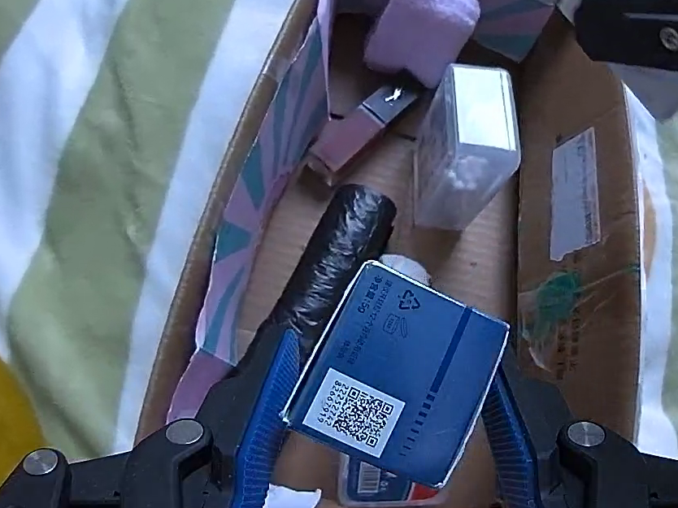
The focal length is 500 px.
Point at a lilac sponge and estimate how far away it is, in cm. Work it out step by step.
Position in the image: (423, 29)
Edges: (382, 11), (460, 50)
Apparent span = sqrt((460 - 382)^2 + (50 - 11)^2) = 87 px
Actual span ≈ 4.9 cm
Depth = focal length * actual span / apparent span = 500 * 4.9 / 87 = 28.2 cm
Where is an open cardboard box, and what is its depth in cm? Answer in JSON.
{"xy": [582, 171], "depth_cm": 23.8}
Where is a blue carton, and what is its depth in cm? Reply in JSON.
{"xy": [399, 371], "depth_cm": 9.9}
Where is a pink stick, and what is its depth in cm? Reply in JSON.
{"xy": [358, 127], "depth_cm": 27.4}
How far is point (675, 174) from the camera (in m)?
0.353
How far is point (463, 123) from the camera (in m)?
0.216
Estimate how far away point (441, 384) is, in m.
0.098
